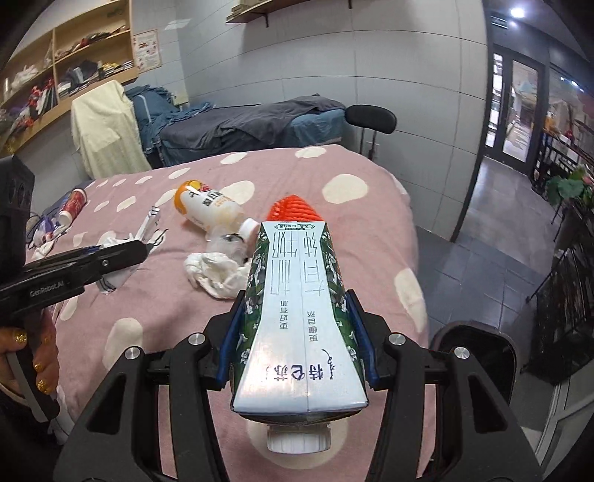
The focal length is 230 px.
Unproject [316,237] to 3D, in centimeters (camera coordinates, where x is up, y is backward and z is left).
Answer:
(0.2, -13.5, -1.1)

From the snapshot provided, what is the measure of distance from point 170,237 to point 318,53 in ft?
4.644

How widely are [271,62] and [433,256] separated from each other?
1.727 metres

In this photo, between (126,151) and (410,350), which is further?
(126,151)

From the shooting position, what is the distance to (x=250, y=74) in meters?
1.501

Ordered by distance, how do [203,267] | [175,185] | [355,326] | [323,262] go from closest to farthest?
1. [355,326]
2. [323,262]
3. [203,267]
4. [175,185]

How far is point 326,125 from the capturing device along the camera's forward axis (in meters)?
0.985

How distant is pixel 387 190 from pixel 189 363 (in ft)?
1.150

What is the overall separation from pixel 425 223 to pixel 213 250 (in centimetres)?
137.1

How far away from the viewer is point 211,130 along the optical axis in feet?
3.291

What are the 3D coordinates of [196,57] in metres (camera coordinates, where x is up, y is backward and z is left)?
(2.056, -1.755, 1.145)

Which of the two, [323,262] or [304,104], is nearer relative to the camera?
[323,262]

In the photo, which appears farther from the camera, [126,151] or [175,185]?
[126,151]

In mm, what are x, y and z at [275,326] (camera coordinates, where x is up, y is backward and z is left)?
(-35, -87, 9)

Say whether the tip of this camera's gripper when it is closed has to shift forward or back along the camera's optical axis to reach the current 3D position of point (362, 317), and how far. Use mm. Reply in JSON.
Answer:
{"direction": "back", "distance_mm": 38}

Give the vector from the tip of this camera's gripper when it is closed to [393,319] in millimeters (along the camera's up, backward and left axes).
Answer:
(-33, -50, -82)

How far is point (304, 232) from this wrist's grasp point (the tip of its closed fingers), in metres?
0.043

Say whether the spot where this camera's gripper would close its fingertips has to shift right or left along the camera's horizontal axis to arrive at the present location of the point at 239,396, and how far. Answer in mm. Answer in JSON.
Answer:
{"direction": "left", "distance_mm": 21}

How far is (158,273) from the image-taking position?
0.261 m

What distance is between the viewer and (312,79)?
1222 millimetres

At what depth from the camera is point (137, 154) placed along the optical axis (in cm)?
122.3

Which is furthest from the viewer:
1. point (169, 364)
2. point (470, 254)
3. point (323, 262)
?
point (470, 254)

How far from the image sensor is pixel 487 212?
1.581 metres

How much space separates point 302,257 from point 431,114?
1214 millimetres

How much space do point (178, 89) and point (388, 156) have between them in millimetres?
2668

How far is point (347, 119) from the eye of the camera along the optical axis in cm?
110.6

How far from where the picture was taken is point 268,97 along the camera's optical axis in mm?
1552
